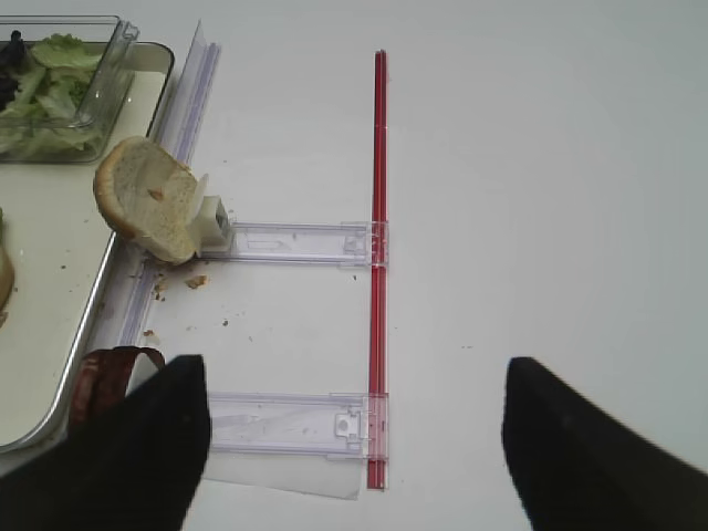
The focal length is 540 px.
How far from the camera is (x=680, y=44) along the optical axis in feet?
1.767

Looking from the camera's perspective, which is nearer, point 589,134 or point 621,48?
point 589,134

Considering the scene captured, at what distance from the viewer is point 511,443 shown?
0.371 ft

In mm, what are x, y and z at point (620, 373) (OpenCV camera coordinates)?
(168, 80, 349)

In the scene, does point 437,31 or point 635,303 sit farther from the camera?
point 437,31

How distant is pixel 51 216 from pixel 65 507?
15.88 inches

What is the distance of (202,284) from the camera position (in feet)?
1.258

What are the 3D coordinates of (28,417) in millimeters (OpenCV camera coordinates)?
(-198, 102, 329)

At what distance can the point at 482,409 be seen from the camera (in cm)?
33.5

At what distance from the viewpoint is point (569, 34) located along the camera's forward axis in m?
0.547

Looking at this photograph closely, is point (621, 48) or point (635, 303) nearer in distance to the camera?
point (635, 303)

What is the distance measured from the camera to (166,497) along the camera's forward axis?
0.319 feet

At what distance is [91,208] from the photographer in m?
0.418

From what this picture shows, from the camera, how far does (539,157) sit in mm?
454

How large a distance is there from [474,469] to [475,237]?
167 mm

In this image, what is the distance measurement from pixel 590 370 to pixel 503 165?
0.179 m

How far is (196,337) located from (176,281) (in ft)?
0.159

